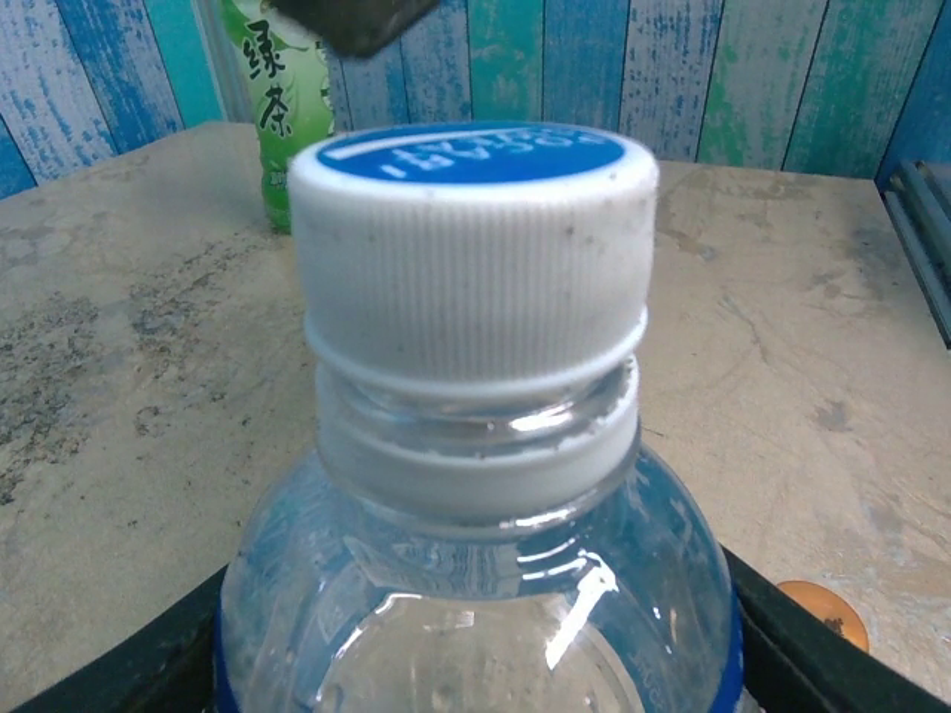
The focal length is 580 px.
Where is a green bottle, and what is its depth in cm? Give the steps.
Location: (283, 60)
Edge pixels: (254, 116), (329, 99)
Size in the image = sqrt((329 - 254)^2 + (116 - 99)^2) = 77 px
Physical size ≈ 5.1 cm
Depth = focal length * physical size / size in the image = 580 * 5.1 / 77 = 38.4 cm
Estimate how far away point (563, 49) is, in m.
0.570
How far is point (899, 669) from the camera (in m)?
0.170
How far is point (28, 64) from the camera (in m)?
0.522
